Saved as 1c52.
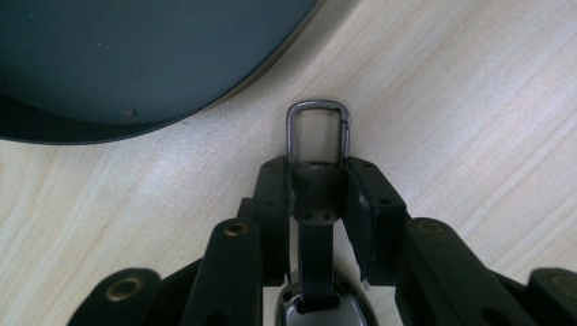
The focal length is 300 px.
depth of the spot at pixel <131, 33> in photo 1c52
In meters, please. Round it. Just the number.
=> 0.09
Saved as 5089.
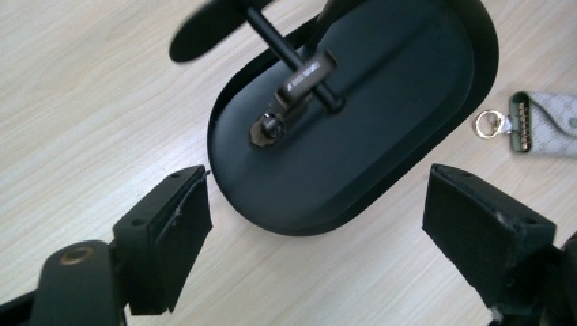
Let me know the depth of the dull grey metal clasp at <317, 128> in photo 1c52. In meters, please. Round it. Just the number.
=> 0.10
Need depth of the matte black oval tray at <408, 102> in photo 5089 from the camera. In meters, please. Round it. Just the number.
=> 0.29
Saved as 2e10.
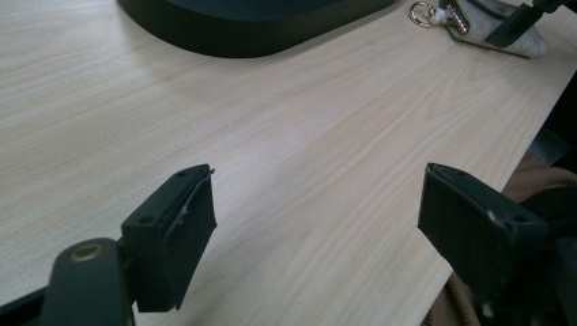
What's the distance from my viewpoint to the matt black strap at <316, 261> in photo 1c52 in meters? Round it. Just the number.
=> 0.09
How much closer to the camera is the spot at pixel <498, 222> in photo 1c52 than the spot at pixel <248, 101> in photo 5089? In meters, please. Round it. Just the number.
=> 0.15
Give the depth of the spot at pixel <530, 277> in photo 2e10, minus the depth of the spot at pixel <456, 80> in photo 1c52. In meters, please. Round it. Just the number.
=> -0.03
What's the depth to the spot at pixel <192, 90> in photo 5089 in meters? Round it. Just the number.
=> 0.26
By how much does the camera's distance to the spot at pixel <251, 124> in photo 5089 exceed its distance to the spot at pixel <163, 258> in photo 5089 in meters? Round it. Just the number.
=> 0.19
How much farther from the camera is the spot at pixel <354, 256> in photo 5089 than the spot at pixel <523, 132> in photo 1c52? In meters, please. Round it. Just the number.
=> 0.16
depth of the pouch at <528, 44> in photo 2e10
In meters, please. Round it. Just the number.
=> 0.30
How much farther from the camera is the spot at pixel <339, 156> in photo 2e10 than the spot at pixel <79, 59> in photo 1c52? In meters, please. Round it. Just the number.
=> 0.09
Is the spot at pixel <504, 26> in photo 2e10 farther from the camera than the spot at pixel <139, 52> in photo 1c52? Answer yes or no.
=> yes
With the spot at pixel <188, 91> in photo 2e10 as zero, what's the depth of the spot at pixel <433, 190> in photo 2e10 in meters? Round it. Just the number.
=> -0.09
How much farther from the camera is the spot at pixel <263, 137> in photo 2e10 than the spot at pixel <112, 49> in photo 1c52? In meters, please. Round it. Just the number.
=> 0.08
